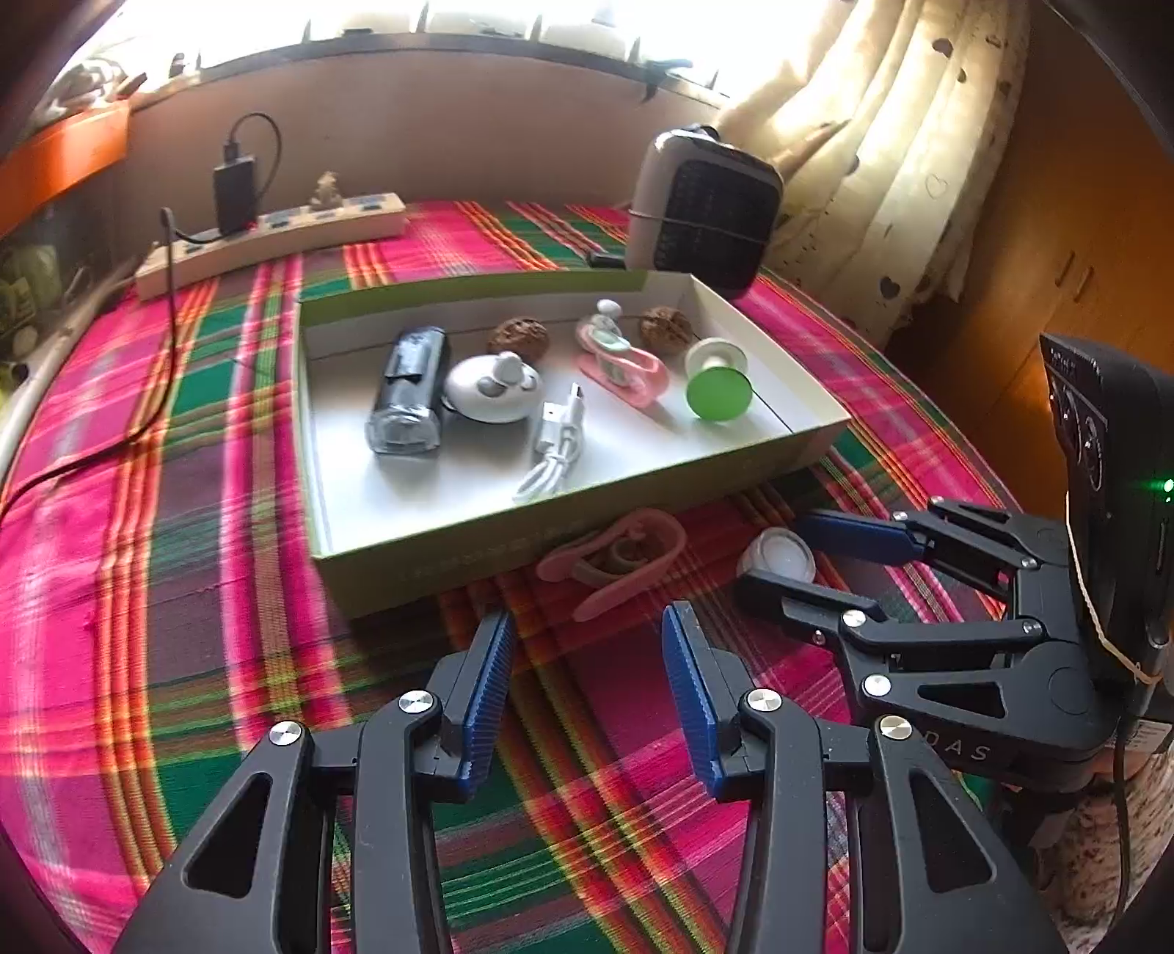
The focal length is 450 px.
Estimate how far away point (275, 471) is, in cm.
14.9
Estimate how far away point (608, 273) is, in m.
0.243
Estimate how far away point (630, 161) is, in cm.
49.9
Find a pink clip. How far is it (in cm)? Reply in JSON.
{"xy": [621, 571], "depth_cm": 14.5}
